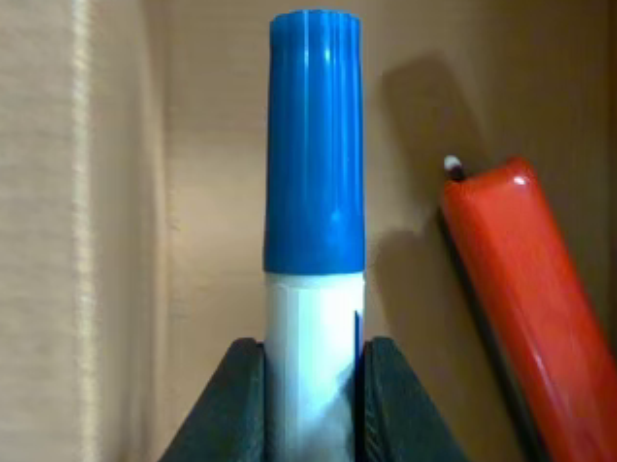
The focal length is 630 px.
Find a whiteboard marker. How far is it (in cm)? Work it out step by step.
Pixel: (313, 212)
Opposite edges: (264, 251), (363, 251)
Size in the image = 363 - 264 = 99 px
Physical size ≈ 1.4 cm
Depth = focal length · physical size / size in the image = 630 · 1.4 / 99 = 8.9 cm
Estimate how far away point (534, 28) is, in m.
0.184
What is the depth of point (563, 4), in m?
0.185
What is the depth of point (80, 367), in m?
0.070
